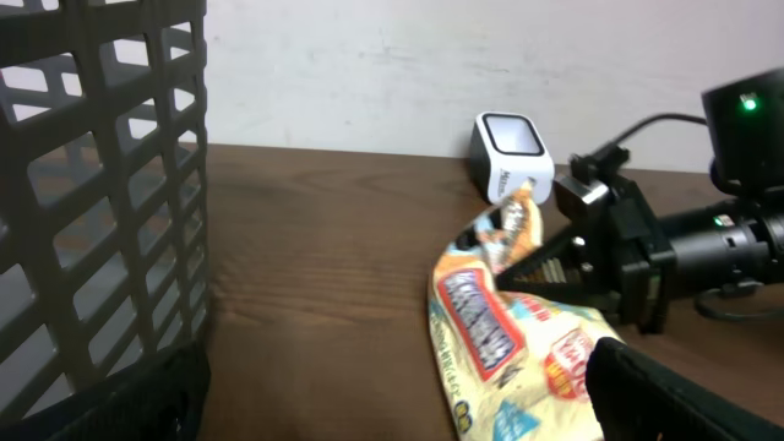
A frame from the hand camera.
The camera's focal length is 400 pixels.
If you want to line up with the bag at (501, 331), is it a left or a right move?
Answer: Right.
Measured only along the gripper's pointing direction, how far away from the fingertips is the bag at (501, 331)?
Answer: Around 12.6 centimeters.
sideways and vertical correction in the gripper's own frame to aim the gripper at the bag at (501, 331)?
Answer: Right: 6.9 centimeters, down: 10.2 centimeters.
